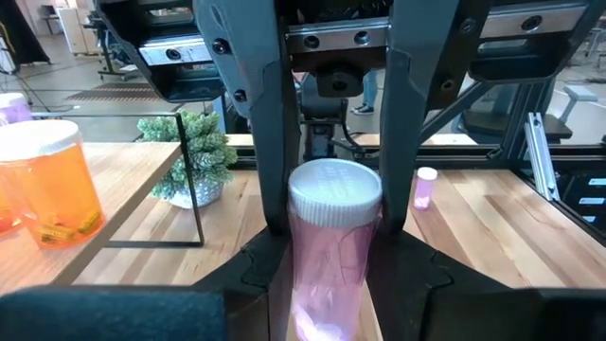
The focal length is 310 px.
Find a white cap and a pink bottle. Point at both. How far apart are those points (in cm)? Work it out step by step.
White cap: pixel (335, 190), depth ~ 8.9 cm
Pink bottle: pixel (426, 173), depth ~ 45.2 cm
Offset across the image ~ 17.1 cm
Depth offset = 45.2 - 8.9 = 36.3 cm
Straight-line distance = sqrt(offset across the image**2 + depth offset**2) = sqrt(17.1**2 + 36.3**2) = 40.1 cm
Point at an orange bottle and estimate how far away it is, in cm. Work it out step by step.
Location: (51, 194)
Edge pixels: (30, 121), (66, 246)
Apparent size = sqrt((66 - 30)**2 + (246 - 121)**2) = 130 px
Real size ~ 8.0 cm
Depth = focal length * real size / apparent size = 310 * 8.0 / 130 = 19.1 cm
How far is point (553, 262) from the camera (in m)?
0.37
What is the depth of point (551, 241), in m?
0.40
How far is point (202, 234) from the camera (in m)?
0.40
